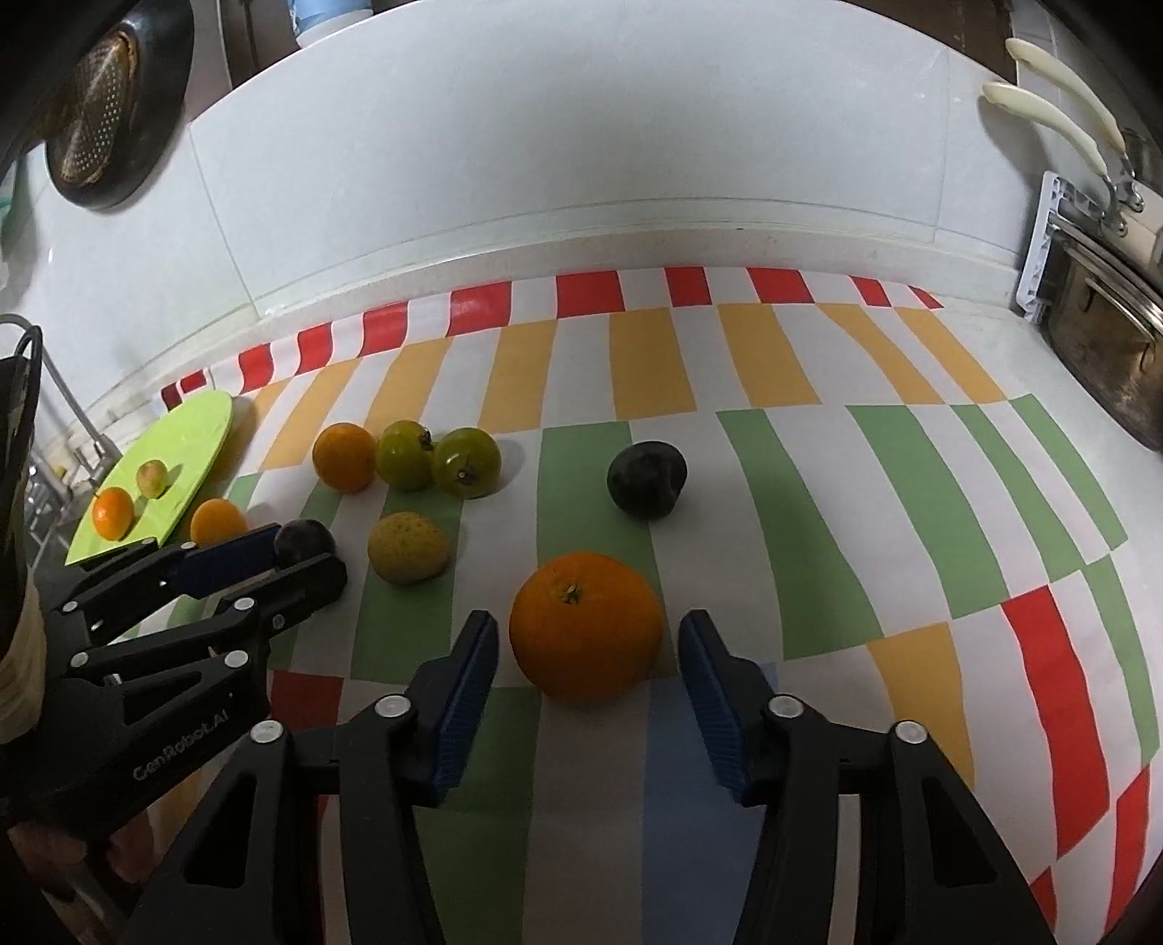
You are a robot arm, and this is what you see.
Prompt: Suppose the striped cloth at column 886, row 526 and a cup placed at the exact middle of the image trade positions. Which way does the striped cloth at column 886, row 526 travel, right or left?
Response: left

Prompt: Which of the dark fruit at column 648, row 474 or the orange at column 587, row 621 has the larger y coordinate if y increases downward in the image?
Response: the orange

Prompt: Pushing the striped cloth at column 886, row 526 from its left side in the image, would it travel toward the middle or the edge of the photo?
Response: the edge

